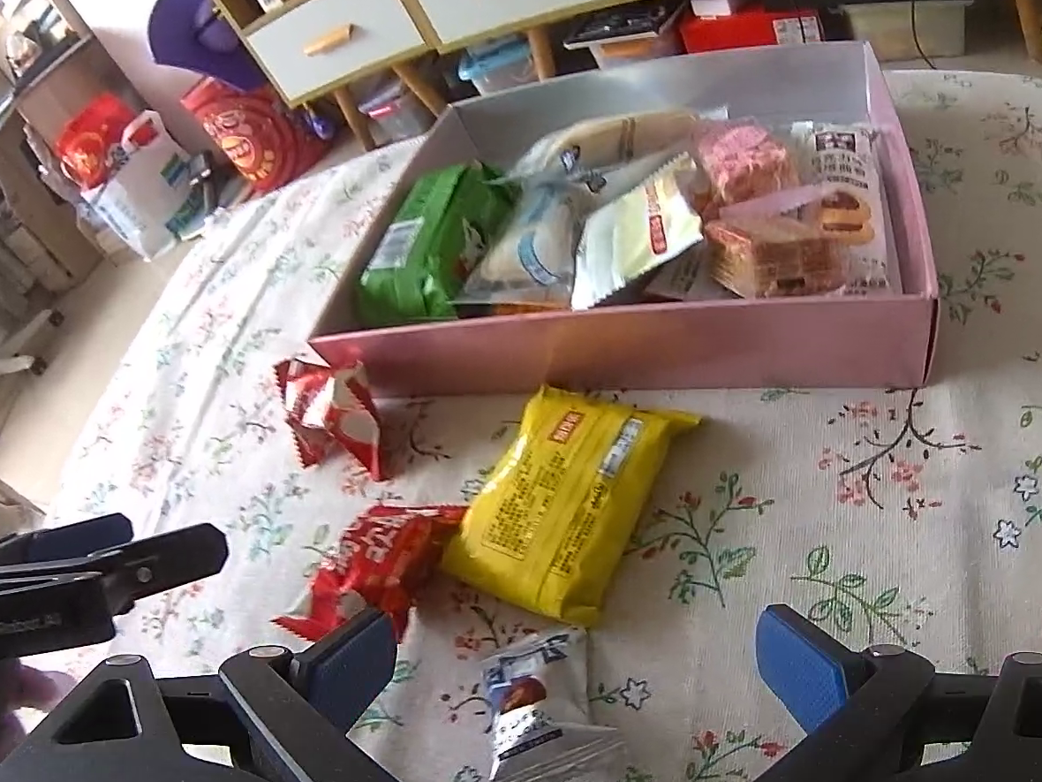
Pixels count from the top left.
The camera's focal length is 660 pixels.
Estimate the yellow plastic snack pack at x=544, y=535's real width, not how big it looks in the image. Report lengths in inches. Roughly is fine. 2 in
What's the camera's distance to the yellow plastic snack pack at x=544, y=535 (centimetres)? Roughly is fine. 21 cm
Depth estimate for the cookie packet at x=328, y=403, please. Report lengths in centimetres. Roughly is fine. 26 cm
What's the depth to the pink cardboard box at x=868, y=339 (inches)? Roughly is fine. 8 in
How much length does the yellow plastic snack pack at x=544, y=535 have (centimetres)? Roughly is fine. 8 cm
